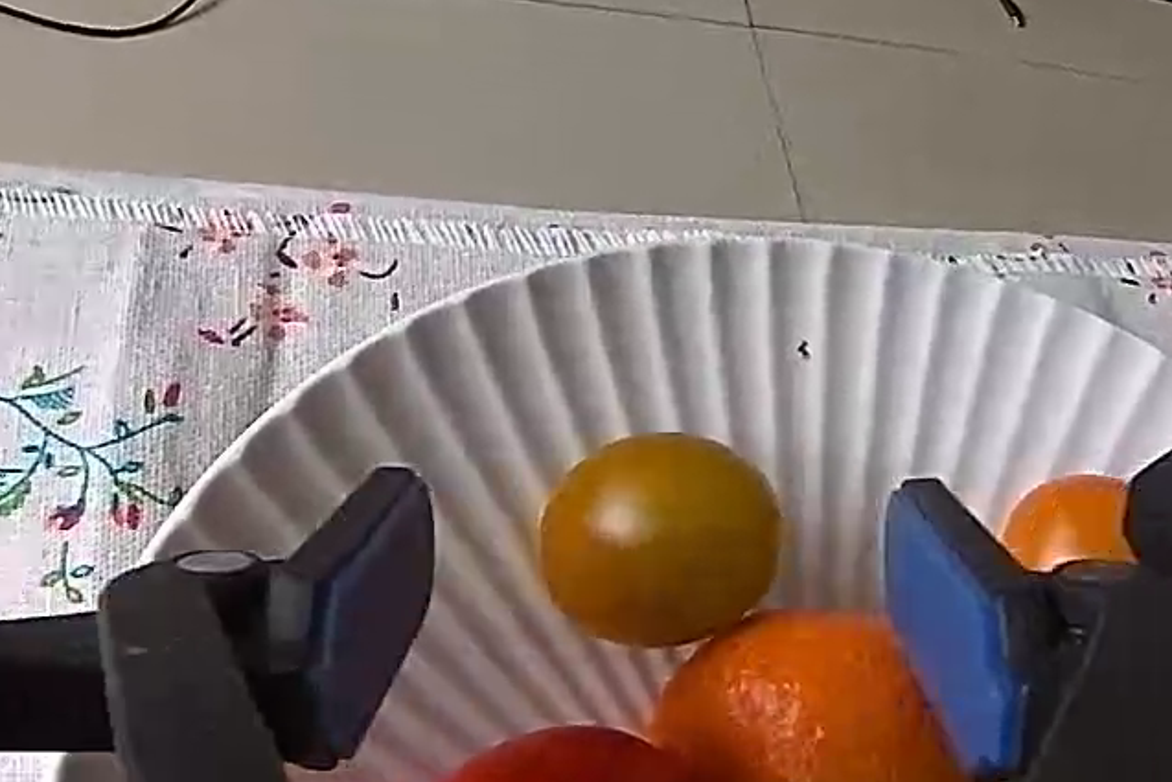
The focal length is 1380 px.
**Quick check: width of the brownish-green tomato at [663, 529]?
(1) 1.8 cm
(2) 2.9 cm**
(2) 2.9 cm

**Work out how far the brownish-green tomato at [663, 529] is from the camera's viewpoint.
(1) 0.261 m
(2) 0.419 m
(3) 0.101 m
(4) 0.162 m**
(4) 0.162 m

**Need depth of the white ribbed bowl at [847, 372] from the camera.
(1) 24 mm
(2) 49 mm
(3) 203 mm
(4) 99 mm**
(3) 203 mm

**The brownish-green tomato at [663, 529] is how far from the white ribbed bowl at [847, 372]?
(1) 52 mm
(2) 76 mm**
(1) 52 mm

